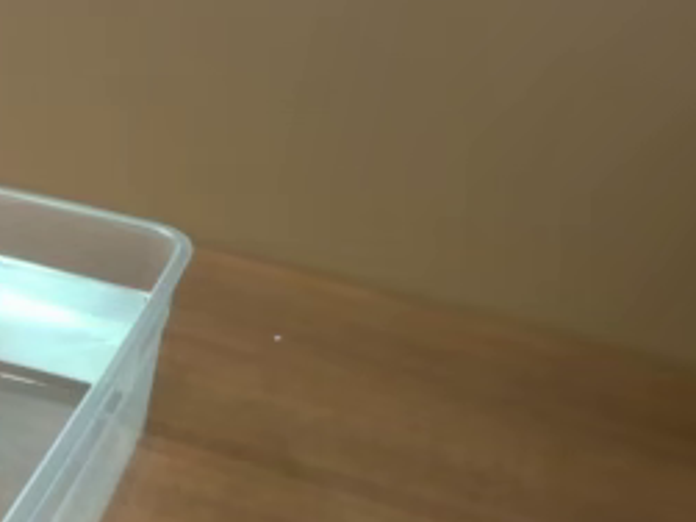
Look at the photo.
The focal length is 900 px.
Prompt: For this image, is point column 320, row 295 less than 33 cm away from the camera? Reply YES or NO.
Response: NO.

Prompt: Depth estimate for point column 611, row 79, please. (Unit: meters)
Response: About 0.566 m.

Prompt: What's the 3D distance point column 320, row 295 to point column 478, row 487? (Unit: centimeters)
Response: About 19.9 cm.

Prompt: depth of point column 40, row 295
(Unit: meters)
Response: About 0.415 m.

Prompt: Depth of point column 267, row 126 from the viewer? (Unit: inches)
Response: About 23.8 in.

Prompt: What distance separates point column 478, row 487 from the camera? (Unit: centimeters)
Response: About 44.7 cm.

